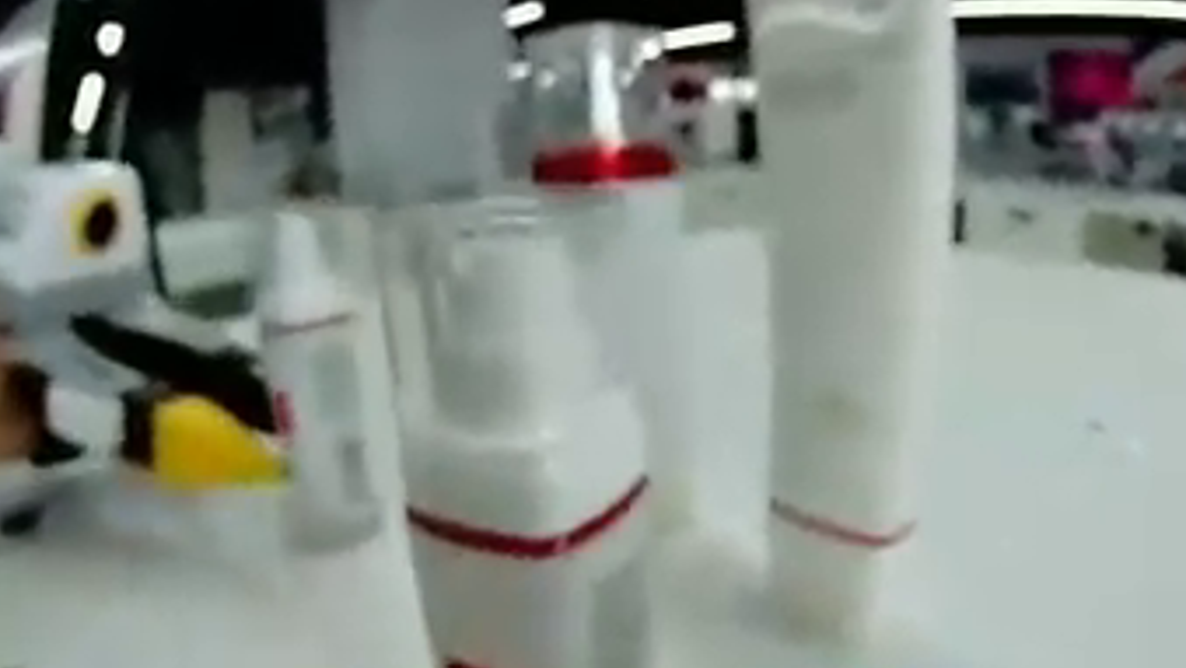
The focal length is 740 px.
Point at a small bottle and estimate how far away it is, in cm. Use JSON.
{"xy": [523, 456], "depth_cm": 8.2}
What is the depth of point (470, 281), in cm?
8.4
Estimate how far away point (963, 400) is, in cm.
34.3
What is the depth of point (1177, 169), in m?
2.832
